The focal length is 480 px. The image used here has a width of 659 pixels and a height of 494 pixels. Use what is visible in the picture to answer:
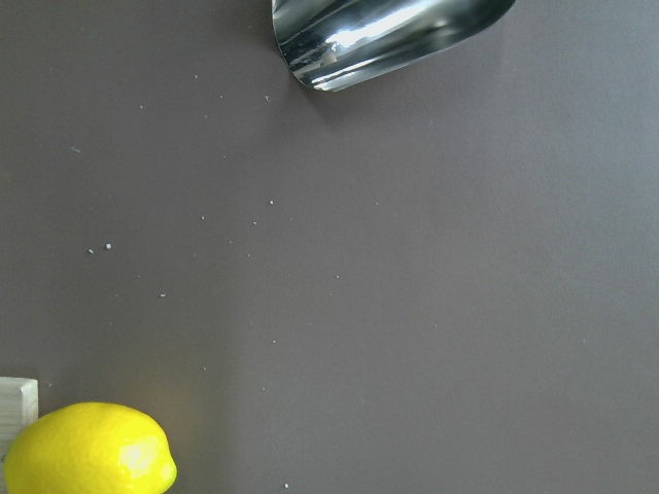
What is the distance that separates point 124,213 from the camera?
0.29 metres

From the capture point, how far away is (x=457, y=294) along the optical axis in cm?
30.6

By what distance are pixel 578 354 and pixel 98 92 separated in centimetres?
34.6

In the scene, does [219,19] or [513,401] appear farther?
[513,401]

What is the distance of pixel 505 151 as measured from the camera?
30.1 cm

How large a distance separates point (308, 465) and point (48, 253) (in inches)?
8.33

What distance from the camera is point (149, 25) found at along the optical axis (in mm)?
287

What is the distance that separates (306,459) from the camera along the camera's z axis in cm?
30.9

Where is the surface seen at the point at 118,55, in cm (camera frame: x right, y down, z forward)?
(-12.8, -11.5, 28.8)

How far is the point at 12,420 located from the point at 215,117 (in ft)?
0.72

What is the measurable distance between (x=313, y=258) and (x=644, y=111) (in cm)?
23.1

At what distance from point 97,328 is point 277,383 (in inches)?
4.64

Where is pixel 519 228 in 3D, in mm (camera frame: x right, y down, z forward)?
(121, -11, 305)

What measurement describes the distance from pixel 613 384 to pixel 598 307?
53mm

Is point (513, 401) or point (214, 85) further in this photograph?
point (513, 401)

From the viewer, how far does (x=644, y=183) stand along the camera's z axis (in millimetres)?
306

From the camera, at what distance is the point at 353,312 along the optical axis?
0.998 ft

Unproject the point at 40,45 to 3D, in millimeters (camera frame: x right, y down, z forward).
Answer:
(-175, -120, 285)

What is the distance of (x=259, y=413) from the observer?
1.004 feet

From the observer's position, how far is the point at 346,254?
30.2 cm
